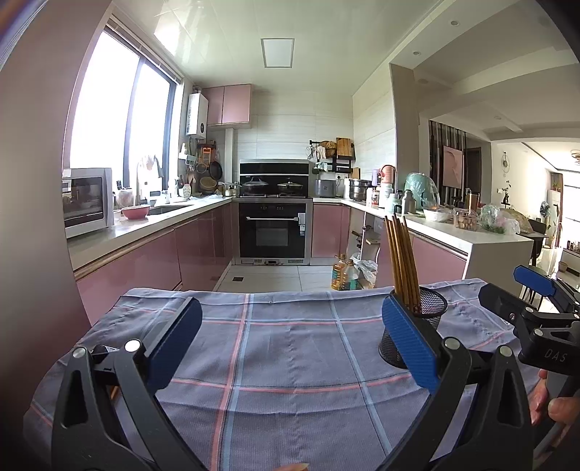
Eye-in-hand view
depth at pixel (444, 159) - 296 centimeters
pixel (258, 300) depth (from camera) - 44 centimeters
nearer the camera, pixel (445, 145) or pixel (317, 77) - pixel (317, 77)
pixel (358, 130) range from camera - 267 centimeters
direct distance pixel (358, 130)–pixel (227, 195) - 191 centimeters
